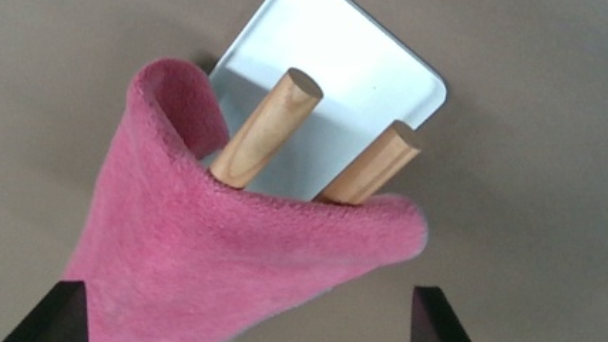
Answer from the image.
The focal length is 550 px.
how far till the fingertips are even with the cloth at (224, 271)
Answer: Roughly 5.1 cm ahead of the tips.
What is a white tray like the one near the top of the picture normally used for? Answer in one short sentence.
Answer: It is normally used for holding or carrying things.
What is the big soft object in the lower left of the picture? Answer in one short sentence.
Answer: It is a fuzzy pink cloth.
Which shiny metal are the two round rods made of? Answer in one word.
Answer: Wood
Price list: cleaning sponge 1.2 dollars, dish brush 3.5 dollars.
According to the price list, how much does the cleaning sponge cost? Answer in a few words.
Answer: 1.2 dollars
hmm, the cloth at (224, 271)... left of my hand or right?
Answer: I'm going with left.
